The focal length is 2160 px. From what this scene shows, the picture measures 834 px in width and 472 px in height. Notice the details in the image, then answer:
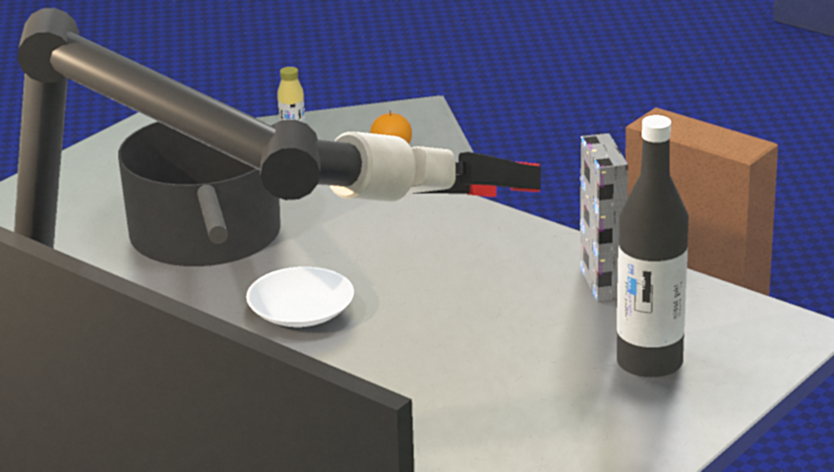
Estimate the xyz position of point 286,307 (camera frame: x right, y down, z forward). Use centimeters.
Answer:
(-15.5, 8.5, 257.4)

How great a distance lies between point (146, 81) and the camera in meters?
1.963

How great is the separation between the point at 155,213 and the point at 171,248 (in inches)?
1.92

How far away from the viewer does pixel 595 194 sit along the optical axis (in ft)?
8.258

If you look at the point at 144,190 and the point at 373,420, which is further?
the point at 144,190

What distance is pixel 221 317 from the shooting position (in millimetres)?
2566

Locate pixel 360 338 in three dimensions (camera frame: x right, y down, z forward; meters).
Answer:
(-0.066, 0.120, 2.515)

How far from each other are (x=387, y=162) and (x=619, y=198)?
61.0 centimetres

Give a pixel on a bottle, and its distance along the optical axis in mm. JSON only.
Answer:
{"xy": [652, 264], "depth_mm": 2354}

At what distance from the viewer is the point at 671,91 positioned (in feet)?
16.139

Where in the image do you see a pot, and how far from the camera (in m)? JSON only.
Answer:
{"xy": [184, 209], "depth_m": 2.632}

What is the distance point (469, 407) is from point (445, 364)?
9.3 centimetres

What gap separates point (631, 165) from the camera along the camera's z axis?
154.83 inches

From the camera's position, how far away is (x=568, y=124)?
4.789 m

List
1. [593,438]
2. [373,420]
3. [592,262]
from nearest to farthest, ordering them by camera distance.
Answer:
[373,420] → [593,438] → [592,262]

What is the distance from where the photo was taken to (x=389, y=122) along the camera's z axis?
367.2 centimetres

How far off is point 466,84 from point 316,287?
7.978ft

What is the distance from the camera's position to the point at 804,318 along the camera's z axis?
252.7cm

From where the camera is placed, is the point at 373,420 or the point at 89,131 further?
the point at 89,131
